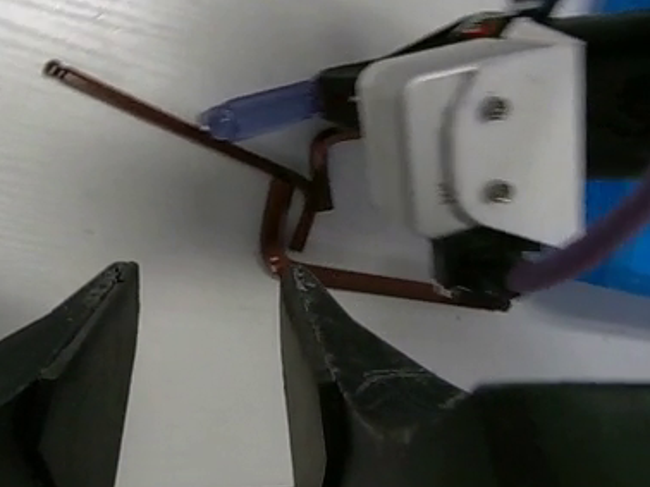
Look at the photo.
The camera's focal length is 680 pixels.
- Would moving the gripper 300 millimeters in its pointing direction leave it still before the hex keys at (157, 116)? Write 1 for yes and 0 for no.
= 0
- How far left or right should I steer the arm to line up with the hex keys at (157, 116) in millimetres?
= left by 27
